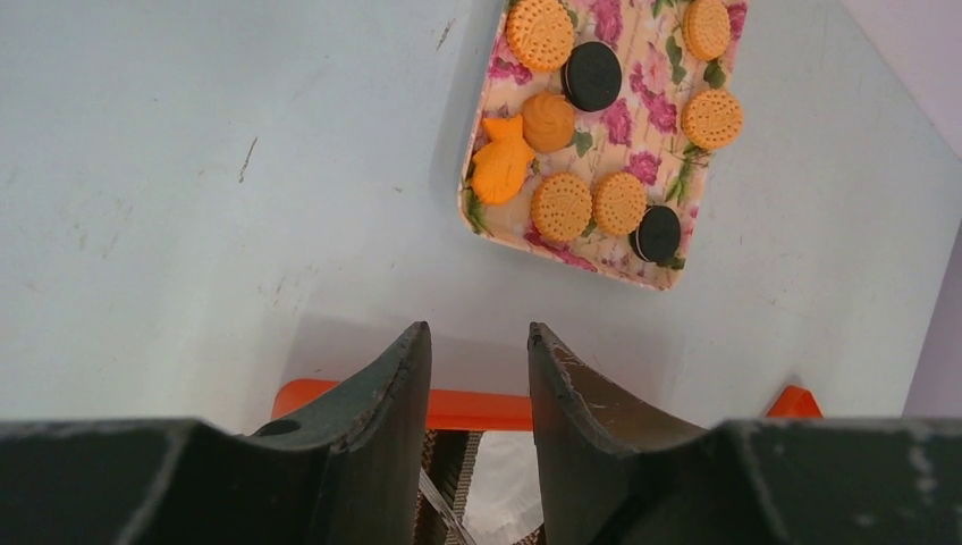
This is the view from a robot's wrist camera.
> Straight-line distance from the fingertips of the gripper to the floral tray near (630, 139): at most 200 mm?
no
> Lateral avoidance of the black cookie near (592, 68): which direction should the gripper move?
left
